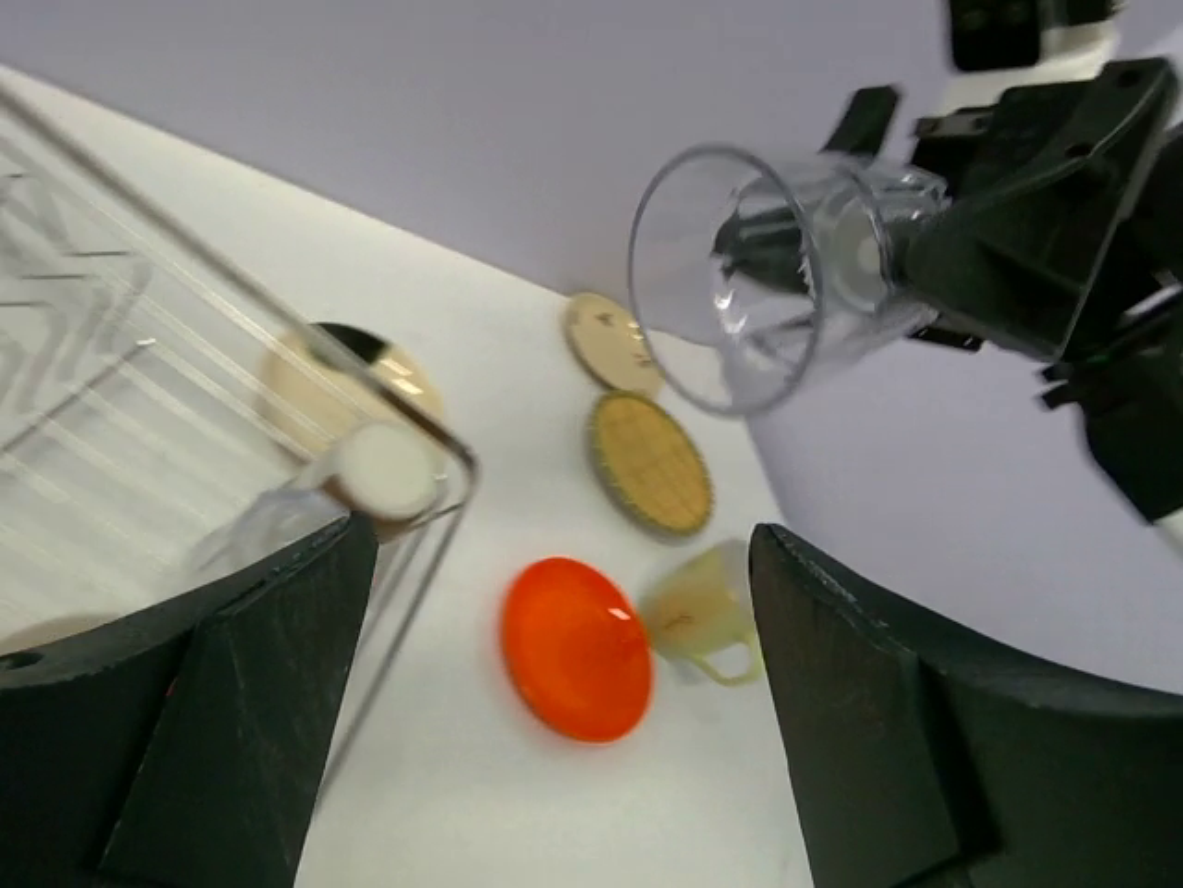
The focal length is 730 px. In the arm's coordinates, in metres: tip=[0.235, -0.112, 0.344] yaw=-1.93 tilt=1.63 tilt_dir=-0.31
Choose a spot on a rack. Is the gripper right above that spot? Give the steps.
Rack: at (111, 370)
Where the gripper would land: (113, 860)
Error right in the picture ≈ -0.118 m
Error up in the picture ≈ 0.256 m
Picture right, in the arm's axes = (cos(yaw), sin(yaw)) = (cos(-1.93), sin(-1.93)) = (-0.352, -0.936)
Picture up, in the arm's axes = (-sin(yaw), cos(yaw)) = (0.936, -0.352)
Move = error right × picture right + error up × picture up = -0.118 × (-0.352, -0.936) + 0.256 × (0.936, -0.352) = (0.281, 0.020) m
Goal = tip + move = (0.235, -0.112) + (0.281, 0.020) = (0.516, -0.092) m
Distance to move = √(0.281² + 0.020²) = 0.282 m
Lined up (within 0.02 m)? 0.282 ≥ 0.02, so no
